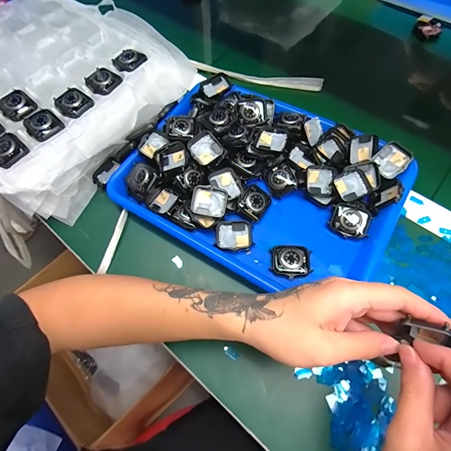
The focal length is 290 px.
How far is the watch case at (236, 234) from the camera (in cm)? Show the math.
Endpoints: (215, 236), (252, 236)
Real size ≈ 4.5 cm
Size in pixels = 252 - 215 = 37 px
Depth = focal length · real size / size in pixels = 290 · 4.5 / 37 = 35.3 cm
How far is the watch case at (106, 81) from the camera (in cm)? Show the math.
Endpoints: (92, 92), (114, 73)
Real size ≈ 3.9 cm
Size in pixels = √((114 - 92)² + (92 - 73)²) = 29 px
Depth = focal length · real size / size in pixels = 290 · 3.9 / 29 = 39.0 cm
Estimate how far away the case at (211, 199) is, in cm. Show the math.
Endpoints: (190, 202), (227, 201)
Real size ≈ 4.5 cm
Size in pixels = √((227 - 190)² + (202 - 201)²) = 37 px
Depth = focal length · real size / size in pixels = 290 · 4.5 / 37 = 35.3 cm
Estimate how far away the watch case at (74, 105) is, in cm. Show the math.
Endpoints: (61, 114), (86, 95)
Real size ≈ 4.1 cm
Size in pixels = √((86 - 61)² + (114 - 95)²) = 31 px
Depth = focal length · real size / size in pixels = 290 · 4.1 / 31 = 38.4 cm
